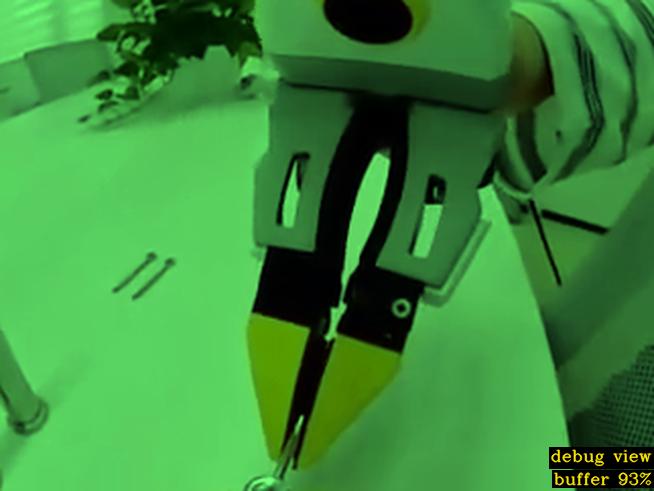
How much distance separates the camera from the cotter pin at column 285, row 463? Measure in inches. About 4.9 inches
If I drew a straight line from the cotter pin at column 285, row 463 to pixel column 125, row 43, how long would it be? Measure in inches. About 35.2 inches
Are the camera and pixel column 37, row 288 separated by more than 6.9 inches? Yes
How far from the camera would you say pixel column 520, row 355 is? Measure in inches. About 10.0 inches
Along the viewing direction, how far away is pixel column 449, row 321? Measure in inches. About 11.0 inches
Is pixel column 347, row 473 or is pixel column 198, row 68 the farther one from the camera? Pixel column 198, row 68
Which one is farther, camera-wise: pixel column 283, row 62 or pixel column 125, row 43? Pixel column 125, row 43
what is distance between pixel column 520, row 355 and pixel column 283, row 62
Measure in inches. About 8.9 inches
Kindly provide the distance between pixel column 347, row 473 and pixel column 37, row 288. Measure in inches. About 10.4 inches
